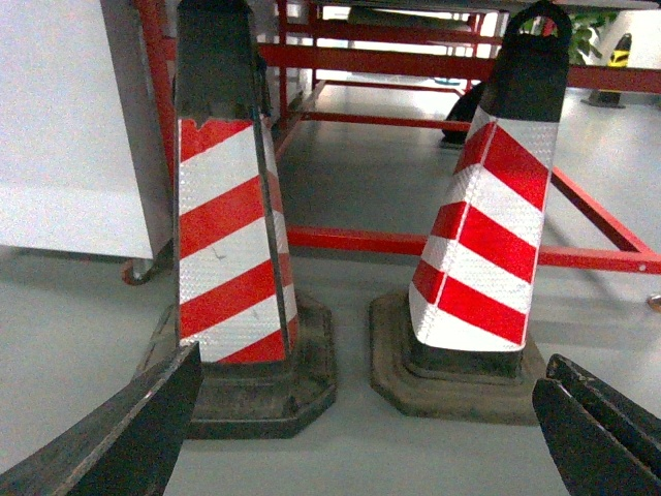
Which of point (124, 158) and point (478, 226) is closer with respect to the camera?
point (478, 226)

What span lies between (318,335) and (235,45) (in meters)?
0.545

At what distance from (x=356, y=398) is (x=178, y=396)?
2.444 feet

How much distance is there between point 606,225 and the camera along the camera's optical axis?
1204 millimetres

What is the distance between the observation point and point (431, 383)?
0.788 m

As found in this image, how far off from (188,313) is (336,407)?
0.321m

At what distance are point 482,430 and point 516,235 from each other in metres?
0.352

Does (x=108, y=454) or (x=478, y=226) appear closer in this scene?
(x=108, y=454)

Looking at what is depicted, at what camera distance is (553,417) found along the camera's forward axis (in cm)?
9.5

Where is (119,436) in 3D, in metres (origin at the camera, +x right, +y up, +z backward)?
(-0.037, -0.031, -0.070)

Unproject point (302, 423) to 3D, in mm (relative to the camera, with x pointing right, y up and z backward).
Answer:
(-60, -289, -715)

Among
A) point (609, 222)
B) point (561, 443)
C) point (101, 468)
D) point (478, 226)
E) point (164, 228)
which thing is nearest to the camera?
point (101, 468)

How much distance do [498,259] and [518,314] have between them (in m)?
0.123

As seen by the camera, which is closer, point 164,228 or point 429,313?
point 429,313

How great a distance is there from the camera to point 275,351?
0.719 meters

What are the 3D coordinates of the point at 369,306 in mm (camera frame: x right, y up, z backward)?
(79, -123, -1020)

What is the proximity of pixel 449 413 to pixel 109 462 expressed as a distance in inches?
30.54

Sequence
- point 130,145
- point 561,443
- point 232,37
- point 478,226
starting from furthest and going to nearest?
1. point 130,145
2. point 478,226
3. point 232,37
4. point 561,443

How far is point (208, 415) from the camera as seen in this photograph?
2.241 ft

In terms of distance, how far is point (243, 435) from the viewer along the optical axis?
2.302ft

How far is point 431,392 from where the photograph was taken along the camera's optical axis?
773mm

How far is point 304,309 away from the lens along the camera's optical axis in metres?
0.913

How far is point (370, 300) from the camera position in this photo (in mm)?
1064
